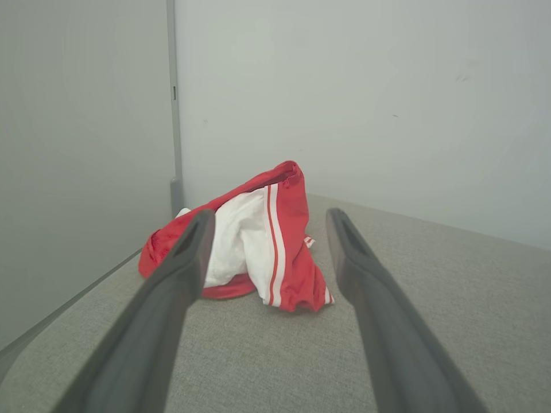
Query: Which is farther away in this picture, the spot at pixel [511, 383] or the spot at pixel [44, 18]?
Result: It's the spot at pixel [44, 18].
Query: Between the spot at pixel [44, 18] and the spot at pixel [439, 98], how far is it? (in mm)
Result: About 762 mm apart.
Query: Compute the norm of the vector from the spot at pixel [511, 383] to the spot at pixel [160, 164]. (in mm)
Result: Straight line: 854 mm.
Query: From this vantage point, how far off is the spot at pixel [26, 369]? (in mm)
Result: It's roughly 247 mm from the lens.
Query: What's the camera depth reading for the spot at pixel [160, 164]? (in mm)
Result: It's roughly 828 mm from the lens.
